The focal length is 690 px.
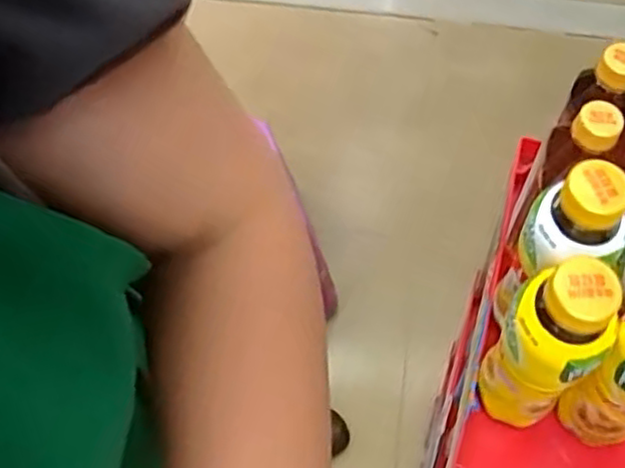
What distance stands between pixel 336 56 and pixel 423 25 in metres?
0.235

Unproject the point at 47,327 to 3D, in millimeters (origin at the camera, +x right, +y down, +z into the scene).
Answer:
(-64, 22, 185)

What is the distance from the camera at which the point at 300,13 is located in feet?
5.516

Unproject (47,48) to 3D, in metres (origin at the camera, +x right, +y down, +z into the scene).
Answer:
(-0.059, -0.043, 0.165)

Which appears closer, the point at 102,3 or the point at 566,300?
the point at 102,3

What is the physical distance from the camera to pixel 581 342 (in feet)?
1.265

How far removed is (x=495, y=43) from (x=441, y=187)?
36.1 cm

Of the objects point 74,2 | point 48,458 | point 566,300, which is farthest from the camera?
point 566,300

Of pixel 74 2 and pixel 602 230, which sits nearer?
pixel 74 2

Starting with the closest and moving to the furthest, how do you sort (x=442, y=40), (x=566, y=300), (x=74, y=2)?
1. (x=74, y=2)
2. (x=566, y=300)
3. (x=442, y=40)

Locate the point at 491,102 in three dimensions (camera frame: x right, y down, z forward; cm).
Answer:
(40.9, -30.1, 151.3)

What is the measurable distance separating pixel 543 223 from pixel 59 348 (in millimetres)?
317

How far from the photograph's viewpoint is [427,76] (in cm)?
158.0

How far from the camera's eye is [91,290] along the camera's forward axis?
0.197 m

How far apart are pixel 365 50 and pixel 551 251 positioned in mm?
1305

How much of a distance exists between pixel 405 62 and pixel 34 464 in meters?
1.521

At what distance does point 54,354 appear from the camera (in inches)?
7.42

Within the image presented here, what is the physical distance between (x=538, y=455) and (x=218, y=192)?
17.00 inches

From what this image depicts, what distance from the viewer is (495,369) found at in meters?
0.492

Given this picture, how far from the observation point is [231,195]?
256 mm

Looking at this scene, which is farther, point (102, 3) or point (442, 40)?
point (442, 40)

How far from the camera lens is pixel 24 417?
0.181 metres

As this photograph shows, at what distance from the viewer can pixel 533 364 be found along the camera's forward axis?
0.413 metres
